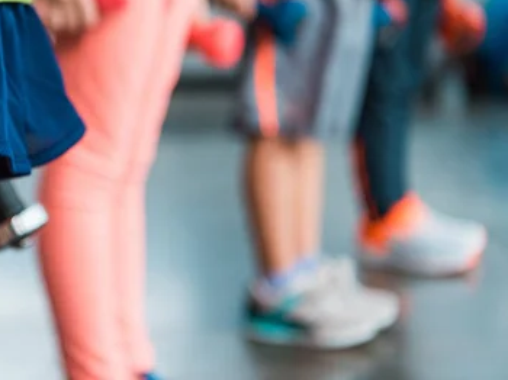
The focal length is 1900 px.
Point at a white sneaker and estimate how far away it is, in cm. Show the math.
Position in the image: (311, 316)
Edge pixels: (246, 314), (379, 321)
Size in pixels = √((379 − 246)² + (321 − 314)²) = 133 px
Real size ≈ 17.4 cm
Depth = focal length × real size ÷ size in pixels = 1900 × 17.4 ÷ 133 = 248.6 cm
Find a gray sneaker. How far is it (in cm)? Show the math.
Position in the image: (428, 248)
Edge pixels: (360, 257), (485, 240)
Size in pixels = √((485 − 360)² + (257 − 240)²) = 126 px
Real size ≈ 19.0 cm
Depth = focal length × real size ÷ size in pixels = 1900 × 19.0 ÷ 126 = 286.5 cm
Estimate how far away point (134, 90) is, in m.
1.963
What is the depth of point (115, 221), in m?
1.990
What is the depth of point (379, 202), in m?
2.886
